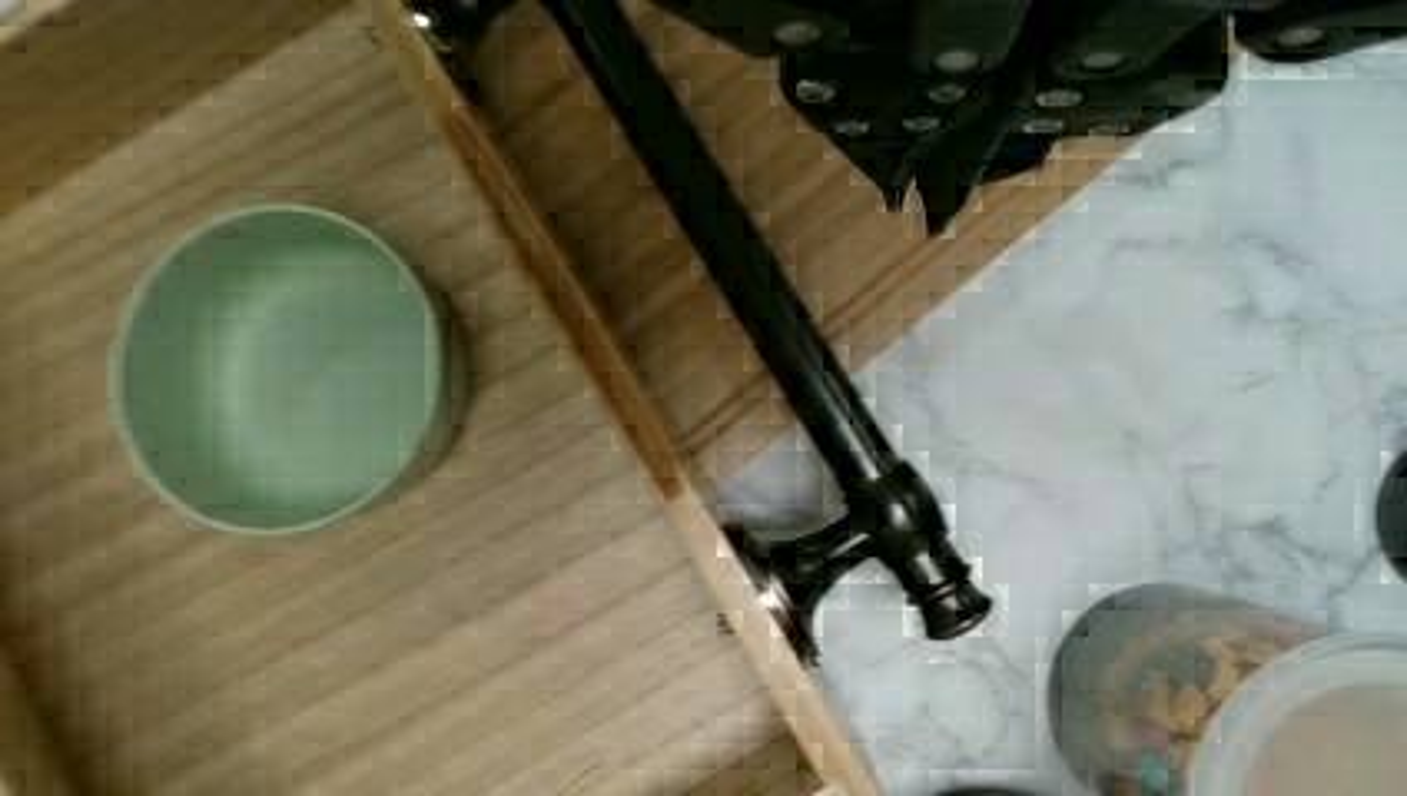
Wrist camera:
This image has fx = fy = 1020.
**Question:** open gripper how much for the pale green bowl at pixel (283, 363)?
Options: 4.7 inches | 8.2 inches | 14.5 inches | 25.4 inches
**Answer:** 4.7 inches

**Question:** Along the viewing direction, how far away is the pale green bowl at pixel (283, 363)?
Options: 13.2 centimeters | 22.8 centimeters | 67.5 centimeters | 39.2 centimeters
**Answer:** 39.2 centimeters

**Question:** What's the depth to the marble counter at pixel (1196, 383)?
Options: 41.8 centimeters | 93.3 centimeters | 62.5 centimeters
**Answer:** 41.8 centimeters

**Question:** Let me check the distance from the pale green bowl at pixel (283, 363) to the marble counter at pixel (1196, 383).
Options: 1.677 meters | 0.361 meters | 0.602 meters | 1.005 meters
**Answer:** 0.361 meters

